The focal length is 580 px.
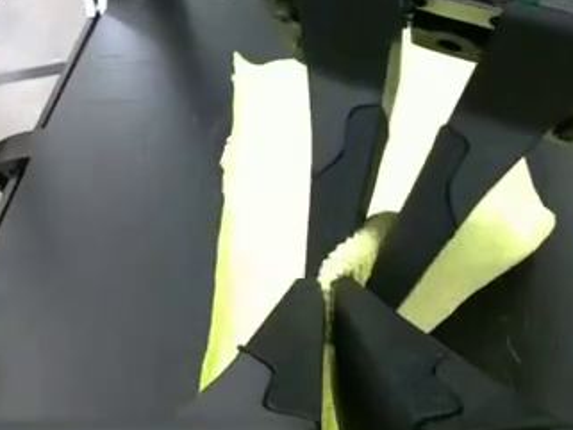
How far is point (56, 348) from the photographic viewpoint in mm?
267

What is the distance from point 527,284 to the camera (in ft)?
0.75

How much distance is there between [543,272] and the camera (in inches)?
9.06

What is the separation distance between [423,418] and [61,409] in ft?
0.74

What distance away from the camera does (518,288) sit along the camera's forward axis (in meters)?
0.23

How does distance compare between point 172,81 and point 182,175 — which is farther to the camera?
point 172,81

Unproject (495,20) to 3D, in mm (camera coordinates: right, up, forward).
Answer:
(38, 35, 106)

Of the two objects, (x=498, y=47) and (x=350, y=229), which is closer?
(x=498, y=47)

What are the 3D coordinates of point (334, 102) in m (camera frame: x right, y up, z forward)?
(0.010, 0.024, 0.125)

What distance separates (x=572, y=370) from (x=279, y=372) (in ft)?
0.57

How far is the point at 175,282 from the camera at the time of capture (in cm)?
27.2

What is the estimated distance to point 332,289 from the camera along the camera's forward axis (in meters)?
0.10

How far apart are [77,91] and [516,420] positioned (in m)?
0.39

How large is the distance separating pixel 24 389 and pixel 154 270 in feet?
0.26

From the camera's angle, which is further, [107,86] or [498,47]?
[107,86]

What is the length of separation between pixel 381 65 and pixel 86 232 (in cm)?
23.2

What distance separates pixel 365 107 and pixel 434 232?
0.03 meters

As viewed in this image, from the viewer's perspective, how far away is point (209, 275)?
270 mm

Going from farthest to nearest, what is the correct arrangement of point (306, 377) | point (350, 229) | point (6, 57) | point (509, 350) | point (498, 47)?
point (6, 57)
point (509, 350)
point (350, 229)
point (498, 47)
point (306, 377)

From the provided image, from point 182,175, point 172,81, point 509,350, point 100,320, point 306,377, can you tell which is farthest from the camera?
point 172,81

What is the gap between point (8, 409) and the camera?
0.25 meters

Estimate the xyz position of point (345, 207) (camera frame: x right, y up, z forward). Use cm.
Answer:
(1.3, 0.2, 12.8)

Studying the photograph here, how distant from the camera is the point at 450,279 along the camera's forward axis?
0.22 meters
